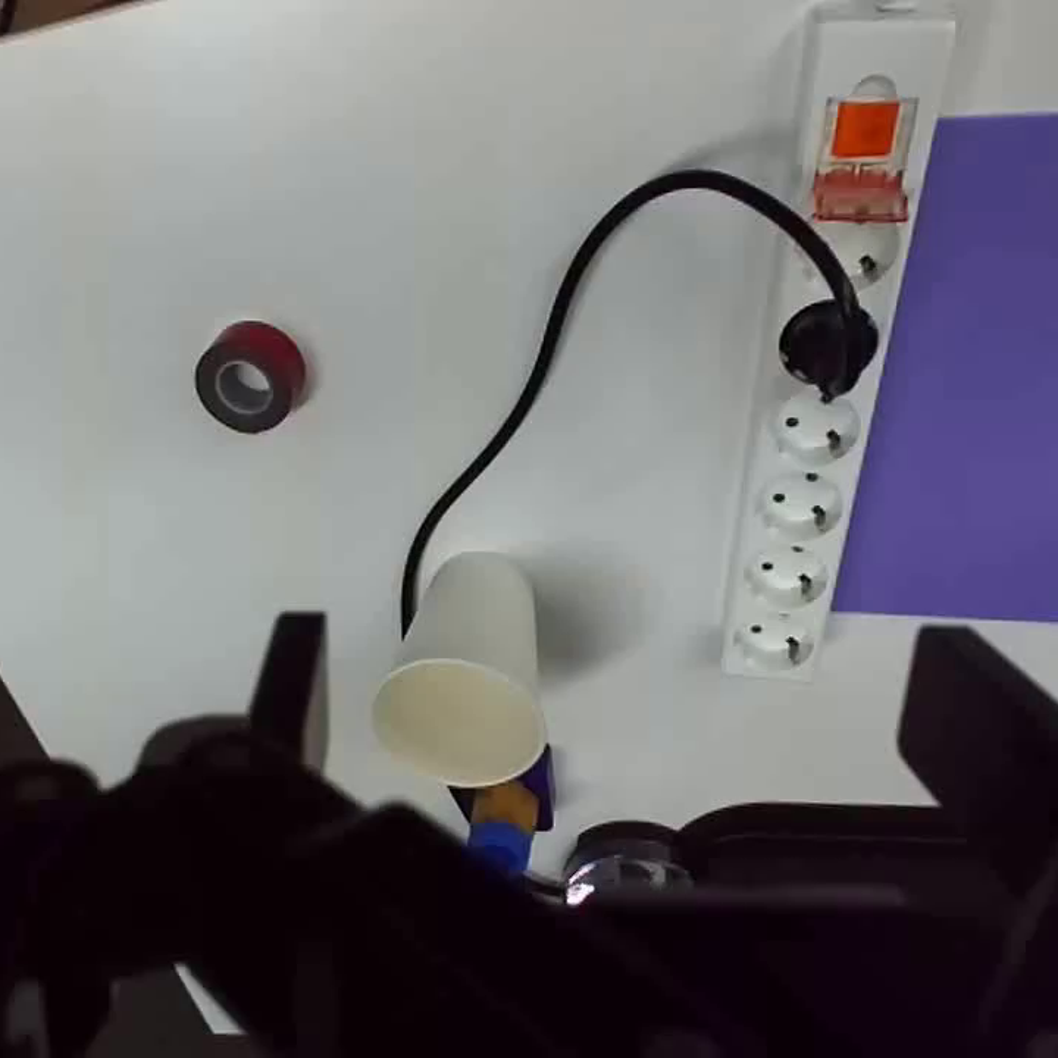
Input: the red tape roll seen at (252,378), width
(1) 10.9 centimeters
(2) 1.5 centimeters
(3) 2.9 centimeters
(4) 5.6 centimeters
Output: 4
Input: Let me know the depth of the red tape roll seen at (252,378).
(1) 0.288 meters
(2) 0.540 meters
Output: 2
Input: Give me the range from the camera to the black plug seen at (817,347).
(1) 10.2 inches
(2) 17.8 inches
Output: 2
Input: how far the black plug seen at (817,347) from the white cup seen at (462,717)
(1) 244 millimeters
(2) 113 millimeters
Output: 1
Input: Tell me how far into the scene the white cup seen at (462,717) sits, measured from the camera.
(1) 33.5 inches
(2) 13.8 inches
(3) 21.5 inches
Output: 3
